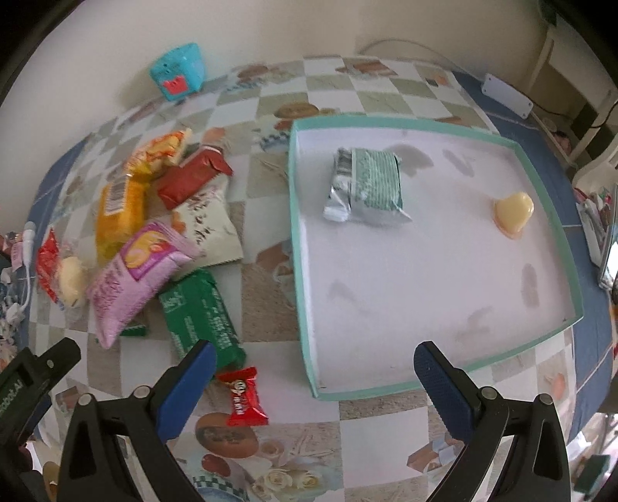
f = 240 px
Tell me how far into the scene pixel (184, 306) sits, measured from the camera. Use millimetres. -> 147 millimetres
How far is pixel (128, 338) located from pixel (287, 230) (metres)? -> 0.180 metres
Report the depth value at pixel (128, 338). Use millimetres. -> 164 millimetres
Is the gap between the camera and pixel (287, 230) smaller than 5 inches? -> No
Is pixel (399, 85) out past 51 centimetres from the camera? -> No
